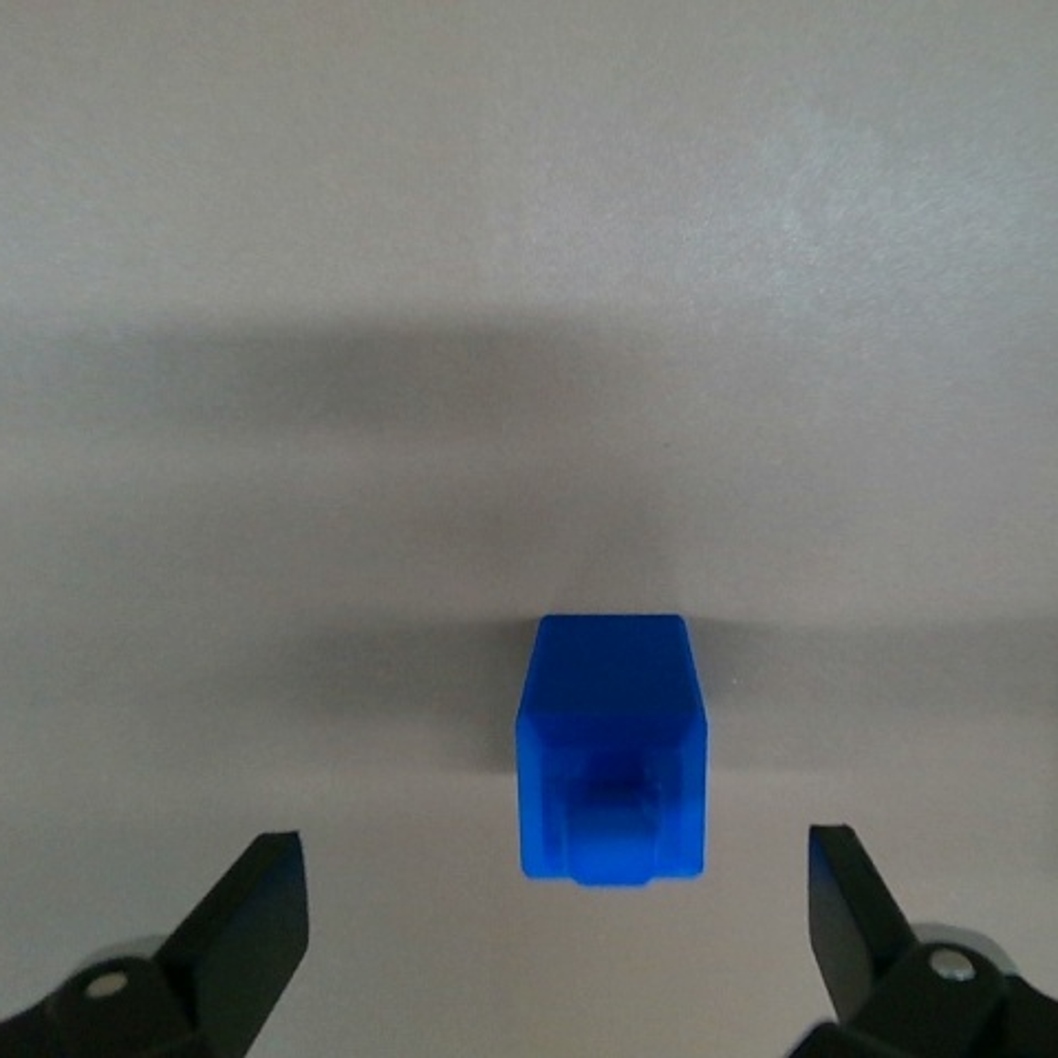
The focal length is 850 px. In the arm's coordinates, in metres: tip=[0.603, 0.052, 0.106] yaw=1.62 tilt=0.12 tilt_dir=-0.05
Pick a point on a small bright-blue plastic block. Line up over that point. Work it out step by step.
Small bright-blue plastic block: at (611, 726)
Going straight down, the gripper lands at: (582, 689)
Offset right in the picture ≈ 0.008 m
Offset up in the picture ≈ -0.004 m
Picture right, in the arm's axes = (cos(yaw), sin(yaw)) = (cos(1.62), sin(1.62)) = (-0.049, 0.999)
Picture up, in the arm's axes = (-sin(yaw), cos(yaw)) = (-0.999, -0.049)
Move = offset right · picture right + offset up · picture up = 0.008 · (-0.049, 0.999) + (-0.004) · (-0.999, -0.049) = (0.004, 0.008) m
New position = tip + move = (0.603, 0.052) + (0.004, 0.008) = (0.607, 0.060) m
Length of the move = √(0.004² + 0.008²) = 0.009 m
Lined up before moving (within 0.02 m)? 0.009 < 0.02, so yes
